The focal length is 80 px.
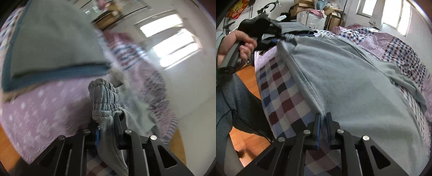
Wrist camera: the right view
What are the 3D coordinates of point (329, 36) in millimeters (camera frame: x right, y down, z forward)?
(32, -244, 296)

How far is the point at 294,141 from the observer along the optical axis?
6.6 cm

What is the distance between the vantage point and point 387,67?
34.6cm

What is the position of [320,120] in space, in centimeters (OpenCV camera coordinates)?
(-0.3, 3.4, 10.7)

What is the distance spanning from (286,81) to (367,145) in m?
0.189

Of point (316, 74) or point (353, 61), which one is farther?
point (353, 61)

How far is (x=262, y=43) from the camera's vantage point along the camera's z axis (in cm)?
17.4

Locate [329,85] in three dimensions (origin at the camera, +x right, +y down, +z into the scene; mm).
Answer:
(14, -15, 156)

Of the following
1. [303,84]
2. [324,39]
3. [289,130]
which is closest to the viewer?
[289,130]

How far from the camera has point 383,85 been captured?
0.618 feet

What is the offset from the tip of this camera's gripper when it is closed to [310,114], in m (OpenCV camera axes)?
(-0.021, -0.004, 0.004)

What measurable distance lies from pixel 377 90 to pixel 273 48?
15.40 inches

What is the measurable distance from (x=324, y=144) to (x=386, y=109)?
14.6cm

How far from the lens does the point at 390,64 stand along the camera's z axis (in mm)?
368

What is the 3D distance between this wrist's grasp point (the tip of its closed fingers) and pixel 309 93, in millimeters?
45

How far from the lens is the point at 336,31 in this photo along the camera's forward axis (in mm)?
674

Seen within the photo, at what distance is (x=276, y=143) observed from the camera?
0.056 meters

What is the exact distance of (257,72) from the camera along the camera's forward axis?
21.9 centimetres

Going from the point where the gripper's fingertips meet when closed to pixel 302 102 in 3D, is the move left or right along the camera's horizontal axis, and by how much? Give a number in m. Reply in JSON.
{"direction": "left", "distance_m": 0.037}

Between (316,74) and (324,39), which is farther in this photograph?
(324,39)

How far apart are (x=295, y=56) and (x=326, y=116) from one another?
0.156 m

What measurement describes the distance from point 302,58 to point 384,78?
253mm

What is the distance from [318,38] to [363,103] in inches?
11.09

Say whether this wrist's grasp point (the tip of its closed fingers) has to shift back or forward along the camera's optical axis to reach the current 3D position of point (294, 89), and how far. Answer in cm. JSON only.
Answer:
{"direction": "forward", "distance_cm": 3.5}

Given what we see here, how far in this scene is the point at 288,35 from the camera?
0.206m

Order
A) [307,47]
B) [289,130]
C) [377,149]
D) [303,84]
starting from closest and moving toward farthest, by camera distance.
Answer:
[377,149] < [289,130] < [303,84] < [307,47]

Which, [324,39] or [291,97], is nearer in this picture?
[291,97]
